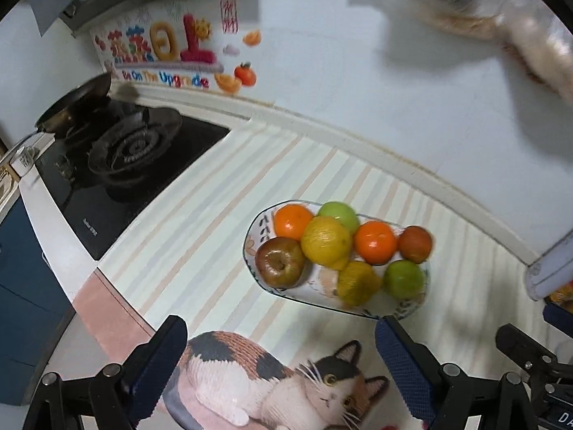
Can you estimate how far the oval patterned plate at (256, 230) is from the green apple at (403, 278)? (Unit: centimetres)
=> Going straight from the green apple at (403, 278) to the oval patterned plate at (256, 230) covers 21.8 centimetres.
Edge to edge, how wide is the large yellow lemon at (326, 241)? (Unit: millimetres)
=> To fit around the large yellow lemon at (326, 241), the fingers should spread 62 millimetres.
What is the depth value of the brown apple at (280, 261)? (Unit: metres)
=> The distance from the camera to the brown apple at (280, 261) is 0.296 metres.
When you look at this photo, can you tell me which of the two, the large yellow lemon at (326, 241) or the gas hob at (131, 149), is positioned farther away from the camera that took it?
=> Of the large yellow lemon at (326, 241) and the gas hob at (131, 149), the more distant from the viewpoint is the gas hob.
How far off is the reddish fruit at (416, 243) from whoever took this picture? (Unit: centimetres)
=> In camera coordinates, the reddish fruit at (416, 243) has a depth of 30.2 centimetres.
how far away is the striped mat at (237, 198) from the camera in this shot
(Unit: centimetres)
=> The camera is separated from the striped mat at (237, 198) by 42.5 centimetres.
